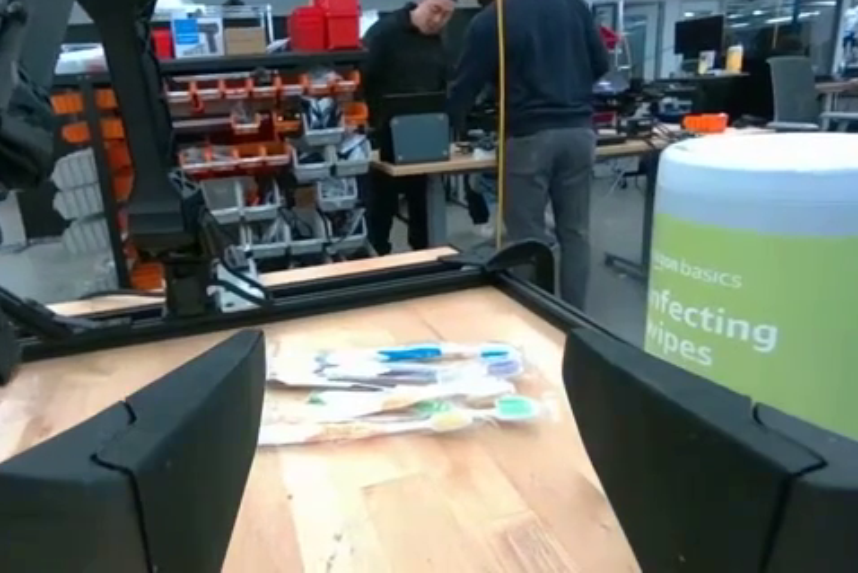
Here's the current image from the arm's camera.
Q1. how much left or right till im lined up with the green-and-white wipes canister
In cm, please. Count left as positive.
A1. -17.1

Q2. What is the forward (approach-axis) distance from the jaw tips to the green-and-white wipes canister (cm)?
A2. 12.5

